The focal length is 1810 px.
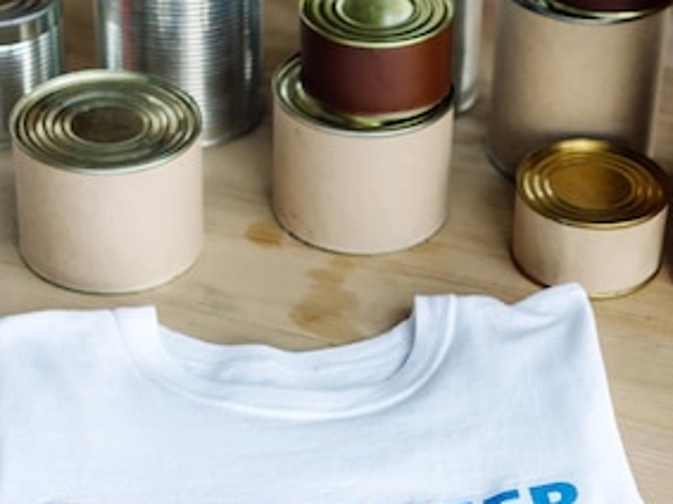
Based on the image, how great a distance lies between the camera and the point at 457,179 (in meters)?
1.18

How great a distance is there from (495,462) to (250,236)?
274 millimetres

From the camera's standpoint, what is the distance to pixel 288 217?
3.66 ft

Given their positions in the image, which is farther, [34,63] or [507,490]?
[34,63]

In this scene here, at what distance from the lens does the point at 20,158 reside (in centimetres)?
103

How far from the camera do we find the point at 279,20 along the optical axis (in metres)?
1.33

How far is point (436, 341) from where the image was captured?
3.28 ft

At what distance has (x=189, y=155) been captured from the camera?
40.9 inches

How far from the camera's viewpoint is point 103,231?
3.41 feet

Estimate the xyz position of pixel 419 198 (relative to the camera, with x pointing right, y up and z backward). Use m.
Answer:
(0.05, 0.03, -1.09)

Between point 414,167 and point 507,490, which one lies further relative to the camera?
point 414,167

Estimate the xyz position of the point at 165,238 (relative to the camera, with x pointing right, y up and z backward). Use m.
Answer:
(-0.10, 0.01, -1.06)

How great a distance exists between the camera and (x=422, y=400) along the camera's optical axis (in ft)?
3.14

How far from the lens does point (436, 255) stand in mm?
1111

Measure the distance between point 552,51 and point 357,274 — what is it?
18 centimetres

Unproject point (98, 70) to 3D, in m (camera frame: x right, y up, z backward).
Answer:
(-0.15, 0.11, -1.15)

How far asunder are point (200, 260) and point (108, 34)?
0.17 metres

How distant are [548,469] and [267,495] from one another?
0.14 metres

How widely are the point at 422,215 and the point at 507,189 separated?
0.09 meters

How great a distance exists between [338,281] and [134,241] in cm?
12

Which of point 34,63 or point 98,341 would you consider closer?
point 98,341
